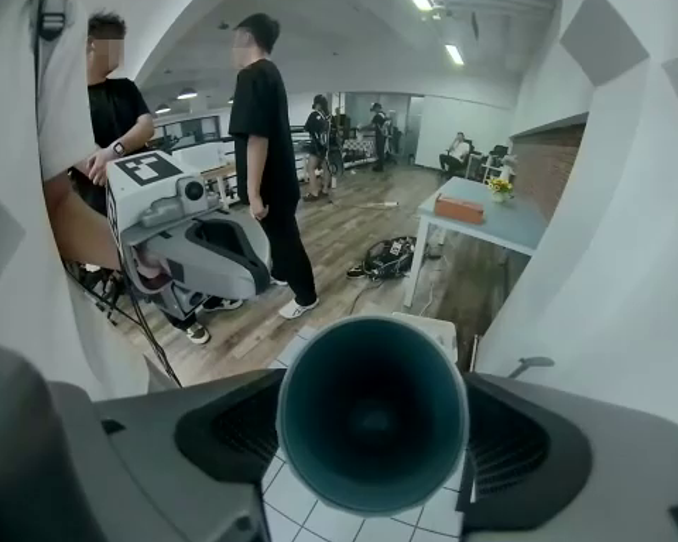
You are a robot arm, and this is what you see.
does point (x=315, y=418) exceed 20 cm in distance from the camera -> No.
